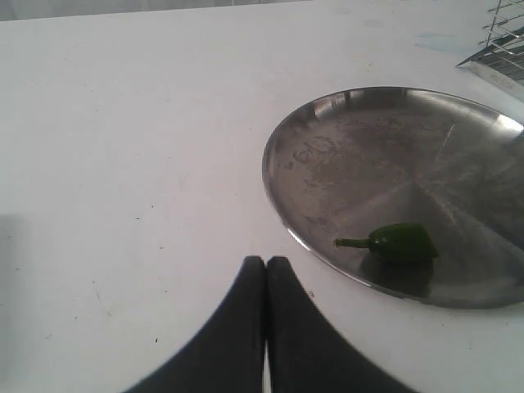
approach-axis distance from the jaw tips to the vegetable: 134 mm.
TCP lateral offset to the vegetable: Right by 88 mm.
